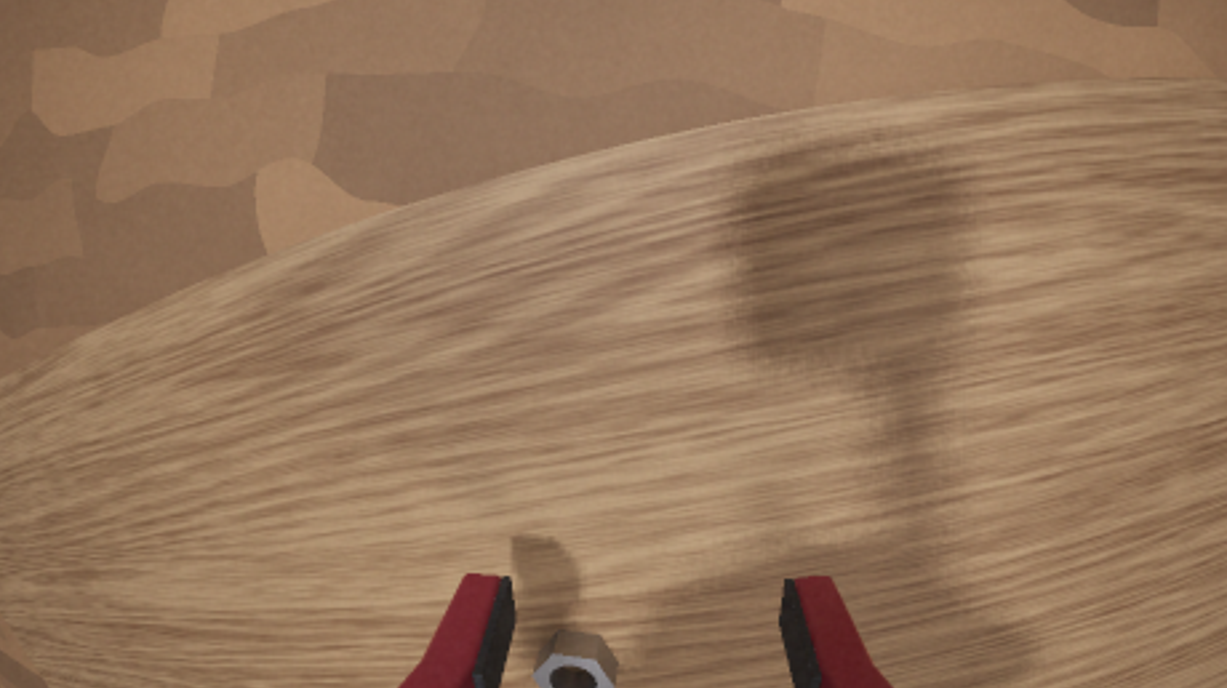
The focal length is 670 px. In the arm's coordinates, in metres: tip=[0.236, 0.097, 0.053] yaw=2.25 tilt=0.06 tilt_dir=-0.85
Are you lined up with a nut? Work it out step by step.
Nut: at (569, 681)
Spot straight below the gripper: (654, 540)
Error right in the picture ≈ -0.023 m
Error up in the picture ≈ -0.046 m
Picture right, in the arm's axes = (cos(yaw), sin(yaw)) = (cos(2.25), sin(2.25)) = (-0.628, 0.778)
Picture up, in the arm's axes = (-sin(yaw), cos(yaw)) = (-0.778, -0.628)
Move = error right * picture right + error up * picture up = -0.023 * (-0.628, 0.778) + (-0.046) * (-0.778, -0.628) = (0.050, 0.011) m
New position = tip + move = (0.236, 0.097) + (0.050, 0.011) = (0.286, 0.108) m
Distance to move = sqrt(0.050^2 + 0.011^2) = 0.051 m
Lined up (within 0.02 m)? 0.051 >= 0.02, so no
